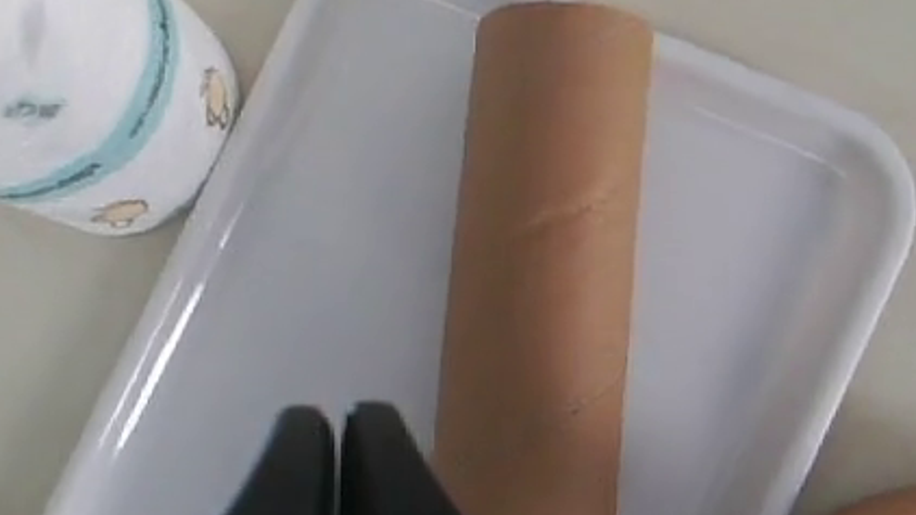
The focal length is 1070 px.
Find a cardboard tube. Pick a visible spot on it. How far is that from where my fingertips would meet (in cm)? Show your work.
Where the fingertips would meet: pixel (339, 483), depth ≈ 12.0 cm
Cardboard tube: pixel (532, 379), depth ≈ 28.2 cm
Ahead = object depth − fingertip depth = 28.2 − 12.0 = 16.2 cm
Right of the fingertips ≈ 5.0 cm
Down from the fingertips ≈ 1.5 cm
Total distance = √(ahead² + right² + down²) = √(16.2² + 5.0² + 1.5²) = 17.0 cm
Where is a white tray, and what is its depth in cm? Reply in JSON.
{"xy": [300, 287], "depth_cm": 34.8}
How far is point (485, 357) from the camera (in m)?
0.288
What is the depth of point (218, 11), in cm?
37.2
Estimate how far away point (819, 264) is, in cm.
31.4
